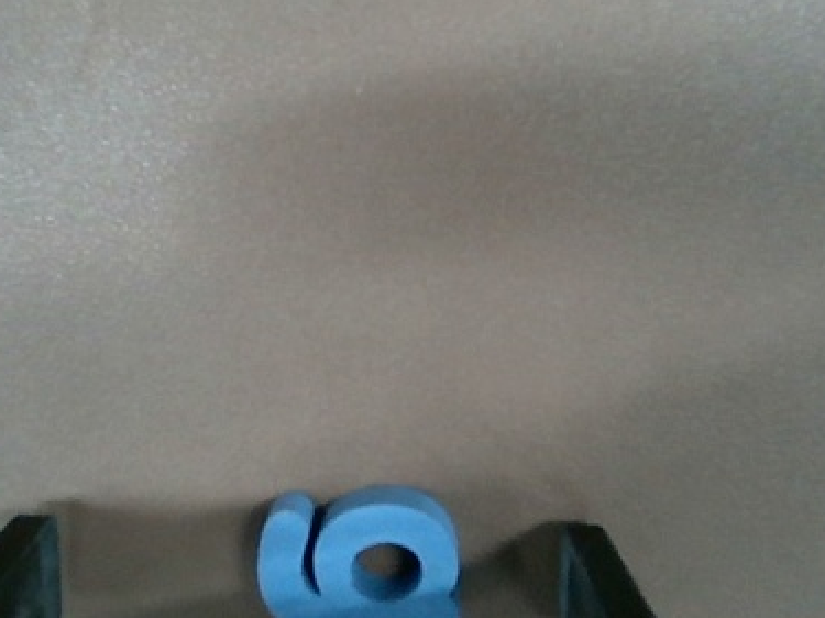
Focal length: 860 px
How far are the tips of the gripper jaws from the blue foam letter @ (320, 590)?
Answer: Around 2.3 cm to the blue foam letter @ (320, 590).
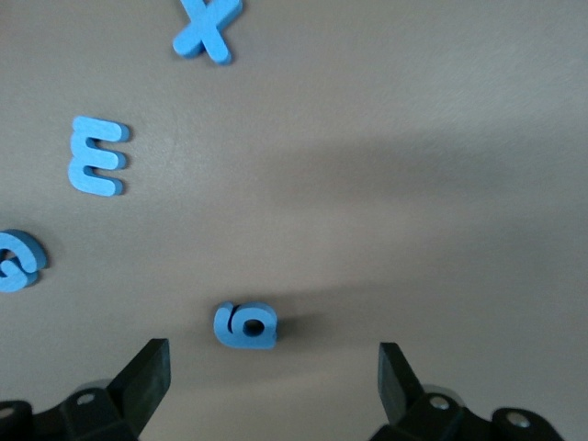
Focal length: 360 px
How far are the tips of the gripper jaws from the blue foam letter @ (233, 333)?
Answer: Around 3.5 cm to the blue foam letter @ (233, 333).
